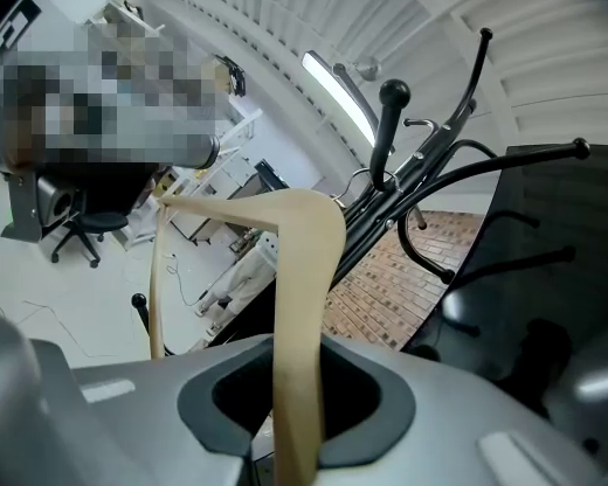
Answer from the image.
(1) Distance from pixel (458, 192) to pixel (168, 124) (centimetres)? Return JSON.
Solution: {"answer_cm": 191.2}
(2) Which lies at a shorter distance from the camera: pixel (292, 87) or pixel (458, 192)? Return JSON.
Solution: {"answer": "pixel (458, 192)"}
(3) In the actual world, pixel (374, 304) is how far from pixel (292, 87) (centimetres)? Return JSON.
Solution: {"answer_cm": 258.4}
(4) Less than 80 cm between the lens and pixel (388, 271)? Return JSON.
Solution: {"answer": false}
